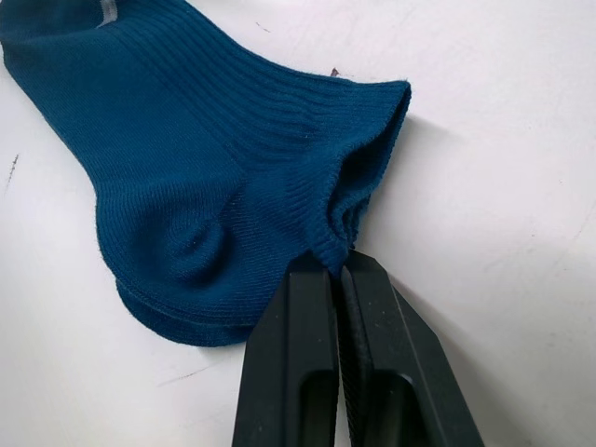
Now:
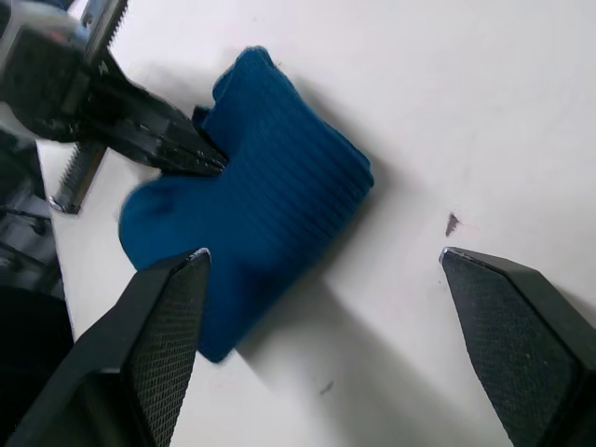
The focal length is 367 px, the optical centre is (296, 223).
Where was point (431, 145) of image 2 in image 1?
[321, 16]
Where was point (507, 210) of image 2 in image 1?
[370, 54]
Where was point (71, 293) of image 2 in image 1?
out of view
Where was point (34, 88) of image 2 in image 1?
out of view
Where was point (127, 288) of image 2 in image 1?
on the gripper
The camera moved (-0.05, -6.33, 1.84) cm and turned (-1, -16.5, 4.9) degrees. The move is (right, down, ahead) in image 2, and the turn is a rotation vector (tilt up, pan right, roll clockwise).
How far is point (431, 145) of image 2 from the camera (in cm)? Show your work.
Match in image 1: (321, 16)
Lens distortion: small
Without the rotation = (321, 16) rotated by (1, 16.5, -4.9) degrees = (413, -11)
Shift in y = -11 - 145 = -156 px
Pixels from centre = -11 - 223 = -234 px
Depth = (focal length * move down - pixels from centre * move ahead) / shift = (367 * (-6.33) - (-234) * 1.84) / (-156) = (-2323.11 - (-430.56)) / (-156) = -1892.55 / (-156) = 12.1 cm
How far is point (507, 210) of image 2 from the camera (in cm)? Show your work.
Match in image 1: (370, 54)
Lens distortion: small
Without the rotation = (370, 54) rotated by (1, 16.5, -4.9) degrees = (474, 17)
Shift in y = 17 - 210 = -193 px
Pixels from centre = 17 - 223 = -206 px
Depth = (focal length * move down - pixels from centre * move ahead) / shift = (367 * (-6.33) - (-206) * 1.84) / (-193) = (-2323.11 - (-379.04)) / (-193) = -1944.07 / (-193) = 10.1 cm
